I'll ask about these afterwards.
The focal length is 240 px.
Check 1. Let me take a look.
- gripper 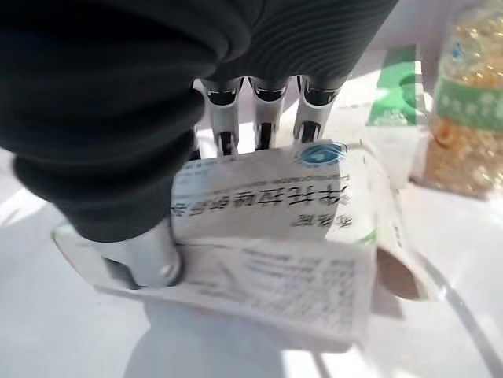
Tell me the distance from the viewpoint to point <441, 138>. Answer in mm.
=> In this image, the depth of point <441, 138> is roughly 135 mm.
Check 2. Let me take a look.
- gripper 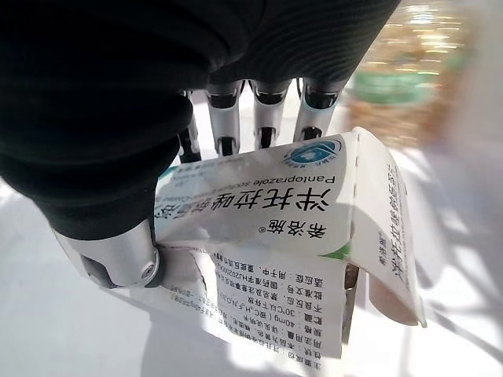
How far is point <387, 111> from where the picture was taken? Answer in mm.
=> The z-distance from the camera to point <387, 111> is 177 mm.
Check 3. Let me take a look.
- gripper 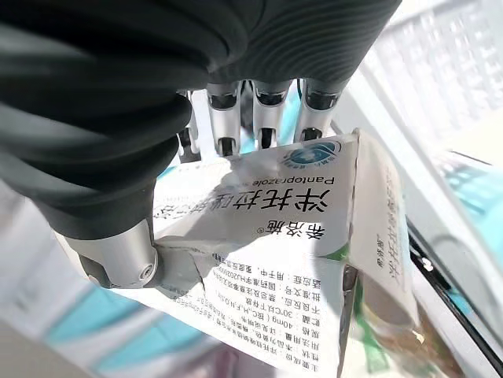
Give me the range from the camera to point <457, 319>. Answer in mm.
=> From where the picture was taken, point <457, 319> is about 254 mm away.
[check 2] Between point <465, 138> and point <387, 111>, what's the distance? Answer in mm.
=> Point <465, 138> and point <387, 111> are 68 mm apart.
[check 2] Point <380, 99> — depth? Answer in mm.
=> The camera sees point <380, 99> at a depth of 171 mm.
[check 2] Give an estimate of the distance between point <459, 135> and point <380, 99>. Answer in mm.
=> The segment joining point <459, 135> and point <380, 99> has a length of 73 mm.
